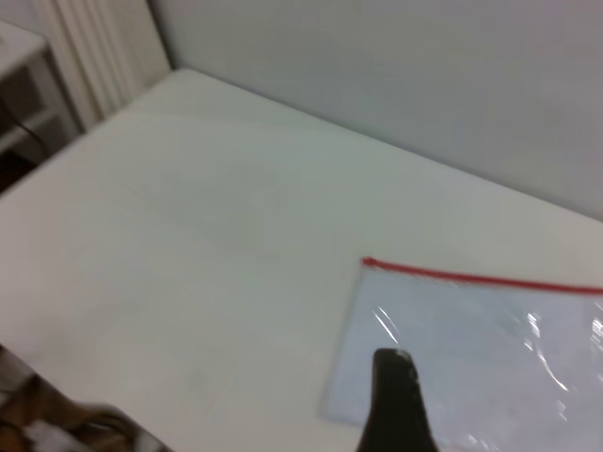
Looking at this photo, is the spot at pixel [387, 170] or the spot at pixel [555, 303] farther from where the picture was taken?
spot at pixel [387, 170]
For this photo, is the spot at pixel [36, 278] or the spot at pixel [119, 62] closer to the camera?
spot at pixel [36, 278]
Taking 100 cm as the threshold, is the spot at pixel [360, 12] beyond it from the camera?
no
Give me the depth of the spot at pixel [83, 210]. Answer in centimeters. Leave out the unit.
93.2
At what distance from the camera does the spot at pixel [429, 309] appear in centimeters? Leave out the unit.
73.9
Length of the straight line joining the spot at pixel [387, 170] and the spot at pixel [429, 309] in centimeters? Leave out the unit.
26.6
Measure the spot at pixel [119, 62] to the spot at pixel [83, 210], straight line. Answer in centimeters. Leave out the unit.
33.4
